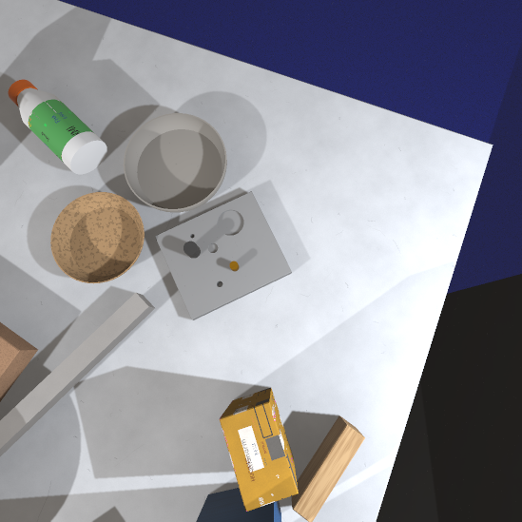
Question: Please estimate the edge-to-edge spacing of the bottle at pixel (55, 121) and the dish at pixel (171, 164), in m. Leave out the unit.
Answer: 0.027

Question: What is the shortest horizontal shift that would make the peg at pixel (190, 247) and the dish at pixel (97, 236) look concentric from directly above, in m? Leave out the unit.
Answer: 0.104

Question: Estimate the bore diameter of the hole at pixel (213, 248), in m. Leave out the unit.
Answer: 0.011

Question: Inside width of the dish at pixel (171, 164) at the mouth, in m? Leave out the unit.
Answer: 0.111

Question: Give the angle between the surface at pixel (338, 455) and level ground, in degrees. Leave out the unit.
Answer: 0

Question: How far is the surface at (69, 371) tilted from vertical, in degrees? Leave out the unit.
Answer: 90

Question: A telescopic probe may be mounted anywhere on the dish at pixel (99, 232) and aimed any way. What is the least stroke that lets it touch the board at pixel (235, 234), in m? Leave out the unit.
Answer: 0.011

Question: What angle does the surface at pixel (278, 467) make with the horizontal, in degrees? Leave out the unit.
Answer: 0

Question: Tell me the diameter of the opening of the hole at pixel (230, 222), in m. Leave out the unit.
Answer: 0.029

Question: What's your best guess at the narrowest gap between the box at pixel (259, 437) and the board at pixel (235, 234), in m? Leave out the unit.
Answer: 0.093

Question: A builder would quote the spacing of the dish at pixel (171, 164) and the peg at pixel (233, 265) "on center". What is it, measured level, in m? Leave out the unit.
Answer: 0.134

